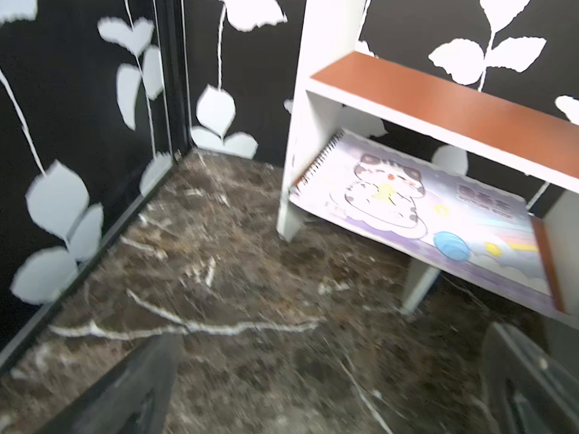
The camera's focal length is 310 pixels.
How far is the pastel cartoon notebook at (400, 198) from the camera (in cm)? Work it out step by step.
Real size ~ 28.1 cm
Endpoints: (314, 161), (540, 258)
Size in pixels = sqrt((540 - 314)**2 + (258 - 161)**2) = 246 px
Distance from the camera = focal length * real size / size in pixels = 310 * 28.1 / 246 = 35.4 cm
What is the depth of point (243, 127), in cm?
59.5
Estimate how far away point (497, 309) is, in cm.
44.0
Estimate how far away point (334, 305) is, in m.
0.396
